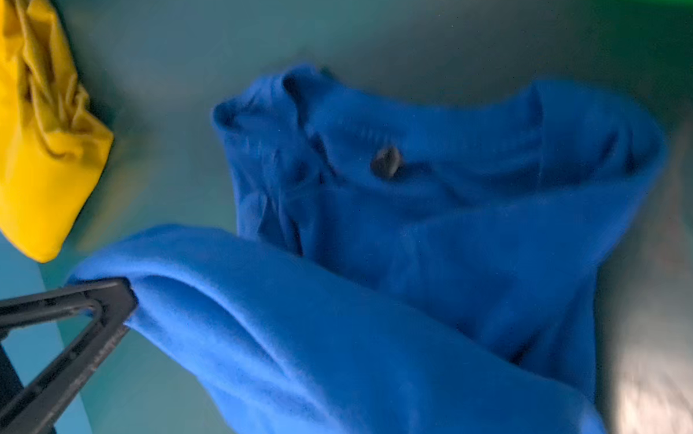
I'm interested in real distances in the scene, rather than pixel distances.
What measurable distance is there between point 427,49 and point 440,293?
4.08 inches

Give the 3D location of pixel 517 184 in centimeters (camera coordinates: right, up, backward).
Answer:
(7.0, 1.2, -15.0)

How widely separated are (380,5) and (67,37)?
36.8 cm

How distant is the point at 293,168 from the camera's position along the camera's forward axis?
0.744ft

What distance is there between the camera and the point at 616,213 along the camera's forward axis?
123 mm

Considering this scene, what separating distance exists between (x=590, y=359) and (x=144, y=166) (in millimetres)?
368

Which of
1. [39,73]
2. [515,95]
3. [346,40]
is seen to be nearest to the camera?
[515,95]

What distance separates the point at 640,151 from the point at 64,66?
1.535 feet

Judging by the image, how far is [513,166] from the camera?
0.491 ft

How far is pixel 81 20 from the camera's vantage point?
40.0 centimetres

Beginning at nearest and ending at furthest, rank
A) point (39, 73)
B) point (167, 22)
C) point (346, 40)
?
point (346, 40)
point (167, 22)
point (39, 73)

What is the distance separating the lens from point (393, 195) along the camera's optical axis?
0.188 meters

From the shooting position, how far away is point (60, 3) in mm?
420

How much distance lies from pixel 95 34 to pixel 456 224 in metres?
0.375

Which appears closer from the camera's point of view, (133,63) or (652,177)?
(652,177)

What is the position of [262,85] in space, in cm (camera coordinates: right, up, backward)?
(-4.6, 7.1, -24.0)

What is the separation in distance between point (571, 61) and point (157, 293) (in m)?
0.195

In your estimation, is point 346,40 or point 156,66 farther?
point 156,66

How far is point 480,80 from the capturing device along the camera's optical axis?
162 mm

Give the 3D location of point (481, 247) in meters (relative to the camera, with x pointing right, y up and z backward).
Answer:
(0.057, -0.012, -0.155)

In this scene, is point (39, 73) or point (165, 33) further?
point (39, 73)

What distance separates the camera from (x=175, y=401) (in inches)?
16.66

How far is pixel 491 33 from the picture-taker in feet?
0.512
